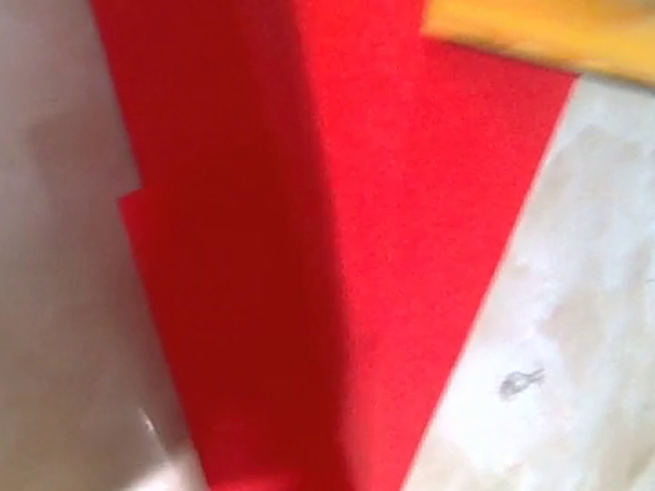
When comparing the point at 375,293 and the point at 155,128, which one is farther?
the point at 375,293

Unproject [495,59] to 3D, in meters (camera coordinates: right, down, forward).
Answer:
(0.029, -0.033, 0.133)

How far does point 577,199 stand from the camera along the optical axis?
161mm

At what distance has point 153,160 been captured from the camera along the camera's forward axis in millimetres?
92

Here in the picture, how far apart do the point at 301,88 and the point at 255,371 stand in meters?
0.04

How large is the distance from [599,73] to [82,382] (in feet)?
0.28

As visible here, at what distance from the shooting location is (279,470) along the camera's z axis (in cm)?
10.8

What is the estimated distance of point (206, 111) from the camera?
3.64 inches

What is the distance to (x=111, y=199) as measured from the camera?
9.2cm

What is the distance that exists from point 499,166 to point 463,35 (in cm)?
3.1

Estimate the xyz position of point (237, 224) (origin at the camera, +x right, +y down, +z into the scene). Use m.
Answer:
(-0.012, -0.003, 0.098)

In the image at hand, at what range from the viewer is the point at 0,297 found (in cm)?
8.4

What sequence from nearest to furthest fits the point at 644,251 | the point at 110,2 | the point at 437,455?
the point at 110,2 → the point at 437,455 → the point at 644,251

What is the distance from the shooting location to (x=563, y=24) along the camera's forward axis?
0.09 m

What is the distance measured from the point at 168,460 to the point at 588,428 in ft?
0.38

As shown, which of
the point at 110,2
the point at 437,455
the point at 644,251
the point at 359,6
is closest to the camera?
the point at 110,2

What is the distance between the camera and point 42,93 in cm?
8.4

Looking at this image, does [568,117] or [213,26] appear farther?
[568,117]

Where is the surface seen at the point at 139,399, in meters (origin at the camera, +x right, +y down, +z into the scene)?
(-0.027, 0.022, 0.098)

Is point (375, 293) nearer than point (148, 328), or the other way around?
point (148, 328)

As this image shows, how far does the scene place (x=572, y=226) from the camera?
0.16 metres

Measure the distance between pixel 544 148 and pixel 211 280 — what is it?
7.9 centimetres

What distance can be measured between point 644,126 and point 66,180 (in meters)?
0.14
